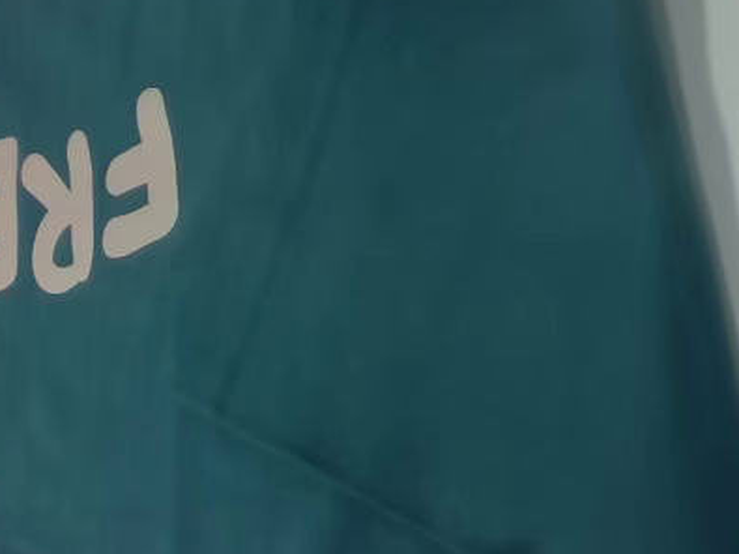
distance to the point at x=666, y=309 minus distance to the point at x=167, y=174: -104 mm
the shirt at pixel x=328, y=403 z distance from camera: 286 mm
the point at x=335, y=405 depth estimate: 285 mm
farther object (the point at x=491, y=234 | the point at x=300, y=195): the point at x=300, y=195
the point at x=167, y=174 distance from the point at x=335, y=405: 97 mm
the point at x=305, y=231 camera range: 300 mm
